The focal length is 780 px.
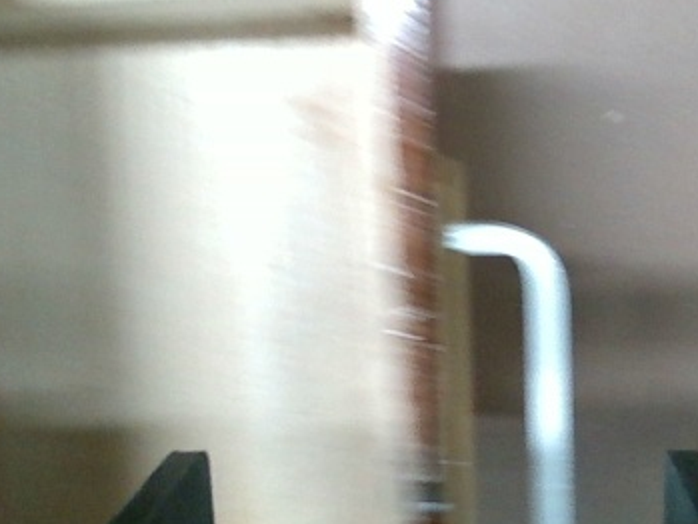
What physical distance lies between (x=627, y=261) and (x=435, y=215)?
0.640 feet

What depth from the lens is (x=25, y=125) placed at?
9.36 inches

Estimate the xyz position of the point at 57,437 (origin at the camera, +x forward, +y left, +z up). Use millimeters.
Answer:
(258, 89, -53)

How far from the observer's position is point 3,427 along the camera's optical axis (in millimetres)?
250

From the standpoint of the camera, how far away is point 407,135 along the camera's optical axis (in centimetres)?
19.2

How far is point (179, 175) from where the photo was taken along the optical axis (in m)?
0.245

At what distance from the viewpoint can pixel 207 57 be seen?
0.771 feet

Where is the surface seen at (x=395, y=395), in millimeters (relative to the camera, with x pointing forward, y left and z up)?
(203, -12, -34)

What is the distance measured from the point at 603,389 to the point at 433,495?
0.188 metres

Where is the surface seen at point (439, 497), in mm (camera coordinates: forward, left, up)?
(214, -25, -64)

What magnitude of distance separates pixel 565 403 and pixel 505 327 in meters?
0.048

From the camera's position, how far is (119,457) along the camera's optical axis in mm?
266

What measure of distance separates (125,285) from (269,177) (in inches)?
2.25

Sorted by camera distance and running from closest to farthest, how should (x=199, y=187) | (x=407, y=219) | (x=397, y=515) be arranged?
(x=407, y=219) < (x=397, y=515) < (x=199, y=187)

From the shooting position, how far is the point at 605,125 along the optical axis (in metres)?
0.348

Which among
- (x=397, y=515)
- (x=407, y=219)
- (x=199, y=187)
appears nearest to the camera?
(x=407, y=219)

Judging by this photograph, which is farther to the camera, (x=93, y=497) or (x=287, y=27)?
(x=93, y=497)

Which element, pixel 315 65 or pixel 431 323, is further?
pixel 315 65

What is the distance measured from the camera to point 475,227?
374 mm

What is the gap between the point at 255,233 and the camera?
0.245 meters

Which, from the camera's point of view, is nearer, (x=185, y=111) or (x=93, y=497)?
(x=185, y=111)

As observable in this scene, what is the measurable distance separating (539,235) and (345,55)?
17.2cm

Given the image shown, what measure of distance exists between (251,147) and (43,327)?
8.4 centimetres
